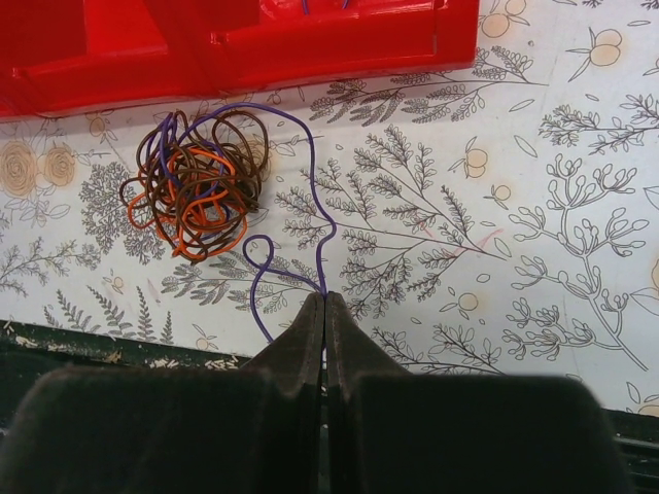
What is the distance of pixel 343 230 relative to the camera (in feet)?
0.705

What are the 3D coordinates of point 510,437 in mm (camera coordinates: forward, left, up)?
(31, -14, -14)

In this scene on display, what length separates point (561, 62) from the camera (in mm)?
176

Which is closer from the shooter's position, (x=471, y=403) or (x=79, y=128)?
(x=471, y=403)

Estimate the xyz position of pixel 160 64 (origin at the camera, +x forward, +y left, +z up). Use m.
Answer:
(0.190, 0.080, 0.089)

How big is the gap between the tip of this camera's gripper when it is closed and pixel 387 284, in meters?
0.069

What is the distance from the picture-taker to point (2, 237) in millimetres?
297

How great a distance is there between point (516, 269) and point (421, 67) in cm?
10.1

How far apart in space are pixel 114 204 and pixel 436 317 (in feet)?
0.694

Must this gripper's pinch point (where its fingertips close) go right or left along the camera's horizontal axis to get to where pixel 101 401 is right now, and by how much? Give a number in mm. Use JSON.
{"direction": "left", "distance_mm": 17}

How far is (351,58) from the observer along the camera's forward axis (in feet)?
0.563

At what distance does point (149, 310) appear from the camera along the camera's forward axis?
10.27 inches

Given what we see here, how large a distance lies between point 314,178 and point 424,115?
2.53 inches

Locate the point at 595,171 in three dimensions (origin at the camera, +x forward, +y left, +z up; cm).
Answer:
(17.6, -11.7, 3.5)

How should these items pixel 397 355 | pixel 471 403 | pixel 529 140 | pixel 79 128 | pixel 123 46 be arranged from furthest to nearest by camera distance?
pixel 79 128 → pixel 123 46 → pixel 397 355 → pixel 529 140 → pixel 471 403

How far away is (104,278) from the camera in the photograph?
0.886ft

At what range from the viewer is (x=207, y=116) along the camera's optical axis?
229mm

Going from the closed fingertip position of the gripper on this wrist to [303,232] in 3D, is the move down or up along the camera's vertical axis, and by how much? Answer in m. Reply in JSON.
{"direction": "up", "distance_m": 0.030}

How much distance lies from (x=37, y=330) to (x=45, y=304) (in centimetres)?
5.0

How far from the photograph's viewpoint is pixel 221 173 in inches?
7.70

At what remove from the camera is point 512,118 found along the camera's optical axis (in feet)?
0.605

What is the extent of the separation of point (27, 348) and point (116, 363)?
0.088 meters

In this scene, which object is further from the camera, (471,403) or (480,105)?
(480,105)

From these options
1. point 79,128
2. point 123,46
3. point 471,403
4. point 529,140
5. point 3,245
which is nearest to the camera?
point 471,403

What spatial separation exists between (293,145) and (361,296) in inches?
3.52

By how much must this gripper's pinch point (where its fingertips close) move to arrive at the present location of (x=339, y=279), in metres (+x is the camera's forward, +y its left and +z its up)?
(0.069, -0.006, 0.004)

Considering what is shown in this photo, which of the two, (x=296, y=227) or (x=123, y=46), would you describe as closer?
(x=296, y=227)
